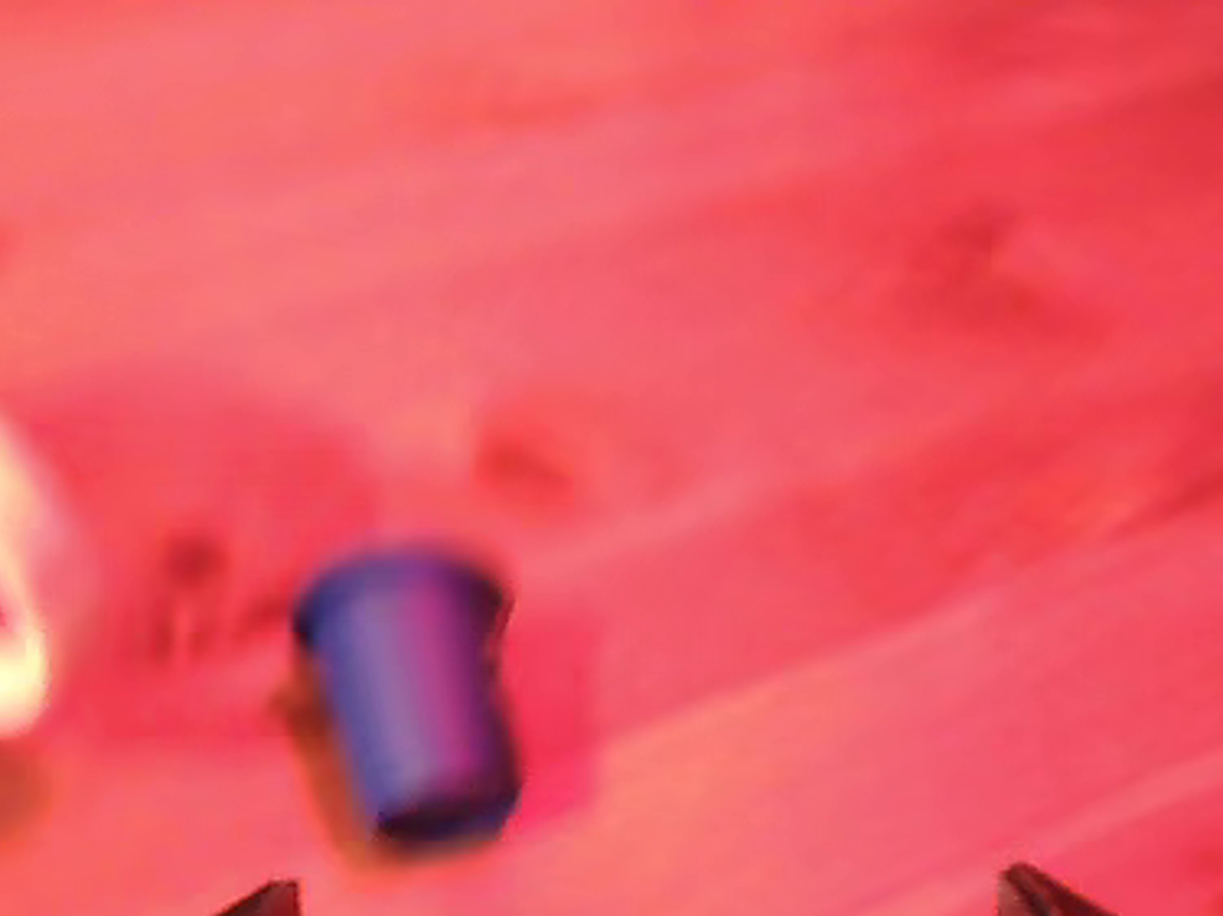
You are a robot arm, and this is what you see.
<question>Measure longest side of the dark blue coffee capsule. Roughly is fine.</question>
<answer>4 cm.</answer>
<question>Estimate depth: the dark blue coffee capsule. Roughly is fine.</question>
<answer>22 cm.</answer>
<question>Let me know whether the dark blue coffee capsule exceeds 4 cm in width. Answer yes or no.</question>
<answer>No.</answer>
